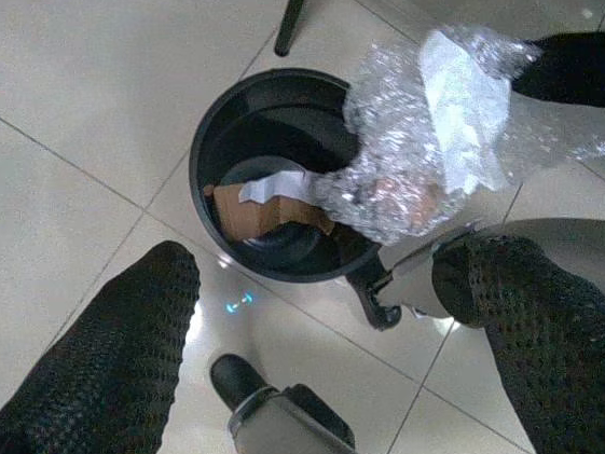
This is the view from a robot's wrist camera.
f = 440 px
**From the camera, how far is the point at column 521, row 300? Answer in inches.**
3.2

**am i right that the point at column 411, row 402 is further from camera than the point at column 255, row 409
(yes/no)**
yes

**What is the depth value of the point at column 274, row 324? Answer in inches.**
26.7

